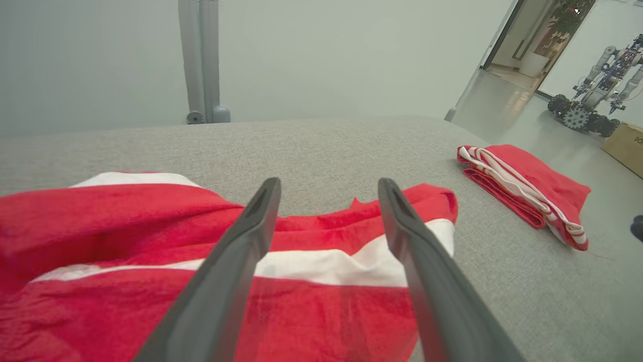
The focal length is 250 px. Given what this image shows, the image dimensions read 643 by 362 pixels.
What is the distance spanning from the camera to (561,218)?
24.8 centimetres

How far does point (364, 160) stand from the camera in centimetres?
28.6

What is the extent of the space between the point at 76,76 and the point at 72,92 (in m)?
0.034

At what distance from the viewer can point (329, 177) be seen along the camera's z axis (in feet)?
0.804

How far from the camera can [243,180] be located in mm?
207

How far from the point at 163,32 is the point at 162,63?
0.182 feet

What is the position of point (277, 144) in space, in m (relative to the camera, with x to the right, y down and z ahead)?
(-0.046, -0.032, 0.261)

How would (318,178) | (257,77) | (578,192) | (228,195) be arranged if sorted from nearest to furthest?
(228,195) < (318,178) < (578,192) < (257,77)

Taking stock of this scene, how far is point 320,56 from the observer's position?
62.6 centimetres

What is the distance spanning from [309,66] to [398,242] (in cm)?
62.1

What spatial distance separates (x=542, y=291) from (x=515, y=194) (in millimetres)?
115

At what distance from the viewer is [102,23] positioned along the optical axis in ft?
1.321

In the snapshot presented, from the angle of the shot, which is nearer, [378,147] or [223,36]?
[378,147]

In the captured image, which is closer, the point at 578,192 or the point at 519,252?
the point at 519,252

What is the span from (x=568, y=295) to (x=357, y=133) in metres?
0.263

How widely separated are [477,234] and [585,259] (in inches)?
5.35

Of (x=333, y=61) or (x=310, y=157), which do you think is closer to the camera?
(x=310, y=157)

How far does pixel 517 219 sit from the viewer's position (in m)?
0.272

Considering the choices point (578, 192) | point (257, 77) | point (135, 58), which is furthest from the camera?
point (257, 77)

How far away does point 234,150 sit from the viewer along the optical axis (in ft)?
0.774

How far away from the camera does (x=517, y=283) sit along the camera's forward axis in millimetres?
202

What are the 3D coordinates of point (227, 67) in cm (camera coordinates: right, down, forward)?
(-20.6, -23.5, 53.6)

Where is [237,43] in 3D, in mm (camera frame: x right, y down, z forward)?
(-180, -281, 525)
